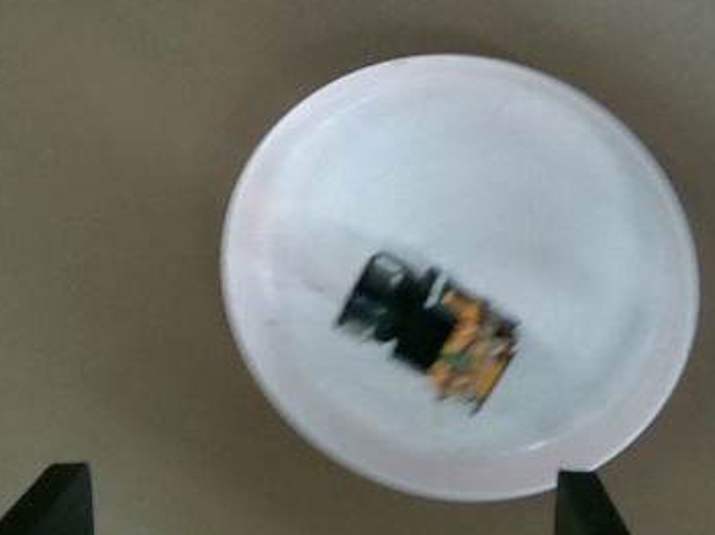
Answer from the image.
side offset from the gripper to the plate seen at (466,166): 4 cm right
tool tip to the plate along axis: 15 cm
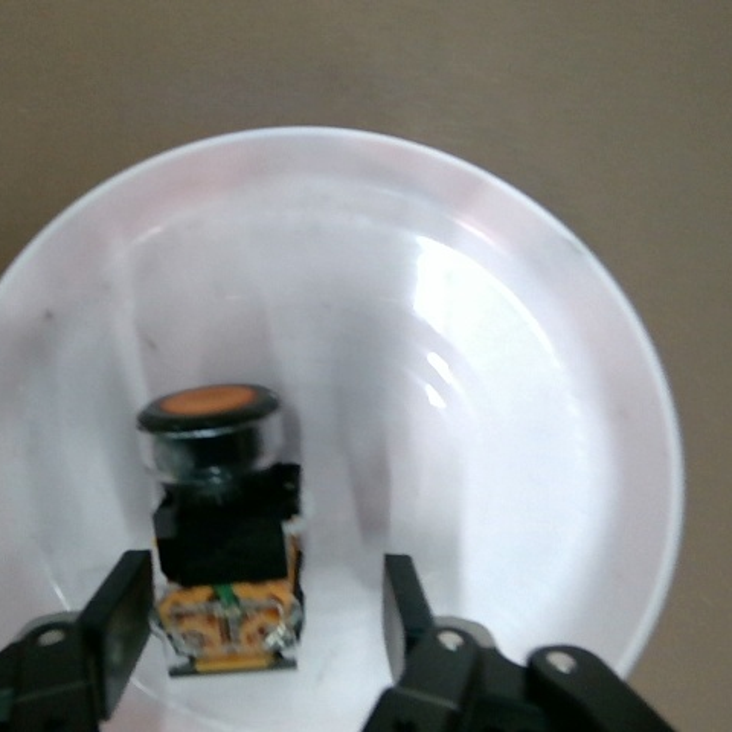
side offset from the gripper to the plate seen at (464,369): 5 cm right
